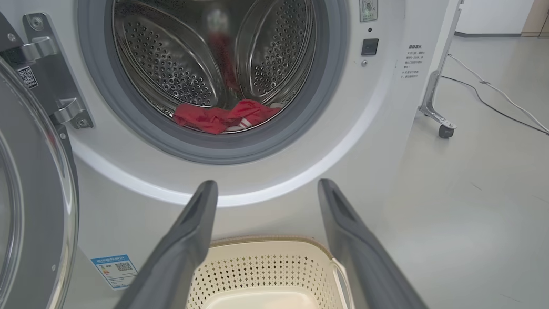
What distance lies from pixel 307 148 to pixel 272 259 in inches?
8.56

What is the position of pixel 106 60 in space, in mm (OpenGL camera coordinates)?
(-187, 104, -269)

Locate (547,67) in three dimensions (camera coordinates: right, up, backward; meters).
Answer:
(1.886, 0.600, -1.725)

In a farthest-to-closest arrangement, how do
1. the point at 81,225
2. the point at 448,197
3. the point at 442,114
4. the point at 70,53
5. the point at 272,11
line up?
the point at 442,114
the point at 448,197
the point at 272,11
the point at 81,225
the point at 70,53

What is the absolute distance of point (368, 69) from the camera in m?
0.34

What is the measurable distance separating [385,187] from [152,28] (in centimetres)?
59.5

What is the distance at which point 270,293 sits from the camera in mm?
497

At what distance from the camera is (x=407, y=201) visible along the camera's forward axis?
2.351 feet

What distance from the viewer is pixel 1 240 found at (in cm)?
18.9

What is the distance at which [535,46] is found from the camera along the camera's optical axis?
2.16m

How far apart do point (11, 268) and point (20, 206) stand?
5.0 cm

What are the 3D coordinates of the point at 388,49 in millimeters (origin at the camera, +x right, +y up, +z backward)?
(147, 134, -326)

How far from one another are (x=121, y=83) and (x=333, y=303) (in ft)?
1.42

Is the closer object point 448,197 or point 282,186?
point 282,186

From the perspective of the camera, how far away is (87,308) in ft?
1.57

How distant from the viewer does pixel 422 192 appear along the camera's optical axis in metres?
0.75

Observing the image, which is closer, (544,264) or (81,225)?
(81,225)

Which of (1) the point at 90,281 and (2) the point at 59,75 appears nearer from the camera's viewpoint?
(2) the point at 59,75

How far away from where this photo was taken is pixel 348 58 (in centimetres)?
32.9

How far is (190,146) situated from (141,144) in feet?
0.21

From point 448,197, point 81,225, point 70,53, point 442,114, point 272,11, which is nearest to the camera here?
point 70,53

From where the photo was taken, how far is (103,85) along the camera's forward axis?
0.28 m

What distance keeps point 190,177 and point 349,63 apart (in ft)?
0.92
